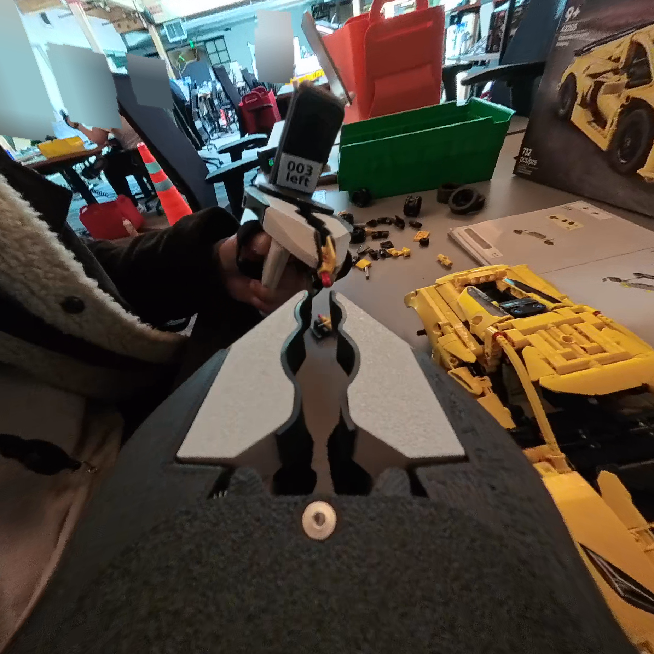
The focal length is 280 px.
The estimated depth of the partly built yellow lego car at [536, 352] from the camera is 172 millimetres.
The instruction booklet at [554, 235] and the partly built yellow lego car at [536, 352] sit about 283 millimetres from each other.
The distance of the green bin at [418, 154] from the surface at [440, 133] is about 42 millimetres.
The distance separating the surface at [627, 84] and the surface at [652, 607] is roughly 519 millimetres.
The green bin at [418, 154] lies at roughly 495 millimetres from the camera.
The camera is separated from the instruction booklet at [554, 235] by 362 millimetres.
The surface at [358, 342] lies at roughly 98 millimetres from the camera.
